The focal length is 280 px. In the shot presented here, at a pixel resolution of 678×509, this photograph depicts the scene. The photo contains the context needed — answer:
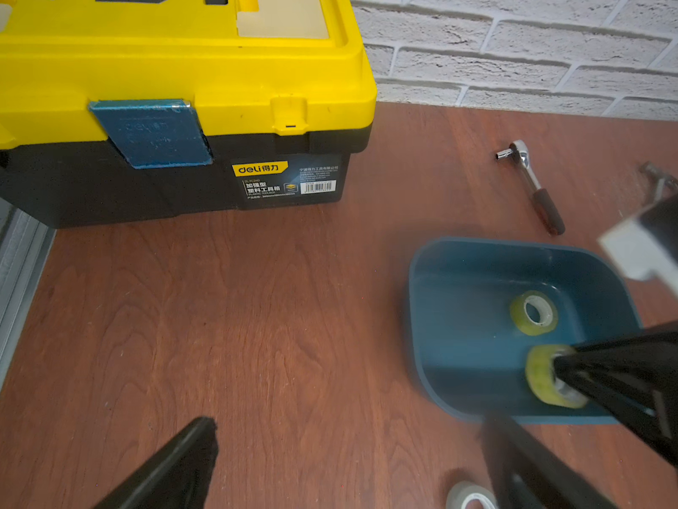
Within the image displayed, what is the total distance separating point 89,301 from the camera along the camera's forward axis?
31.3 cm

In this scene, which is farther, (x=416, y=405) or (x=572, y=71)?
(x=572, y=71)

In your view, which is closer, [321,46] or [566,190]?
[321,46]

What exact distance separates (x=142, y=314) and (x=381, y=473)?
287 millimetres

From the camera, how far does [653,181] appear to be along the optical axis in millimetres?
462

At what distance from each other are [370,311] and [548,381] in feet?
0.61

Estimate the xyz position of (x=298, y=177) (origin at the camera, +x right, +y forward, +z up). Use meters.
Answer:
(-0.044, 0.321, 0.079)

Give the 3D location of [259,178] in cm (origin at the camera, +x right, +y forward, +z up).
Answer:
(-8.4, 31.2, 7.5)

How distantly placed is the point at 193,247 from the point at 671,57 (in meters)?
0.79

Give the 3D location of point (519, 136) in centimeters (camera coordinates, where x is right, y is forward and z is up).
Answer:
(30.9, 47.6, 18.8)

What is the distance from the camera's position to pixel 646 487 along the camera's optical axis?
0.28m

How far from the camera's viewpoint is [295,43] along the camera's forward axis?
0.722 ft

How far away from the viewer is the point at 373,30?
40.9cm

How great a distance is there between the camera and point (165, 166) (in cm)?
25.9

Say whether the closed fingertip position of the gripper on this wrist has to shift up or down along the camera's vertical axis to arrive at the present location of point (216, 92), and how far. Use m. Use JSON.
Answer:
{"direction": "up", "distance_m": 0.166}

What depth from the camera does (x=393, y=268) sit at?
354mm

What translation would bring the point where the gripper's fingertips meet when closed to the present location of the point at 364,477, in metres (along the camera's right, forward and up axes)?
(0.020, 0.173, -0.147)

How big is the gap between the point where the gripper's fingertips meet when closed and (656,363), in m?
0.21

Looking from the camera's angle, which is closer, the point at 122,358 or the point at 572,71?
the point at 122,358

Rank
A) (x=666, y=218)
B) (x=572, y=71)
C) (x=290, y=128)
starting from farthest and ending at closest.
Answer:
(x=572, y=71), (x=290, y=128), (x=666, y=218)

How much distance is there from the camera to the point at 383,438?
0.28 metres

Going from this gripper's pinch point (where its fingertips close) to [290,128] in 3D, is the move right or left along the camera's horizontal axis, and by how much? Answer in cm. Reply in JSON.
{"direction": "left", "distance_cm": 4.5}

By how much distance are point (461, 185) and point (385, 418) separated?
31.8 centimetres

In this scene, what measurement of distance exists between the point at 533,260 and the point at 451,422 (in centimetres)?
19.7

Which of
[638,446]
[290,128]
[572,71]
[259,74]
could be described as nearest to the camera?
[259,74]

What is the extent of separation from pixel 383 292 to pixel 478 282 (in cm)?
12.1

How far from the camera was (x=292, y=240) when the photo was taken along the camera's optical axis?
0.36 m
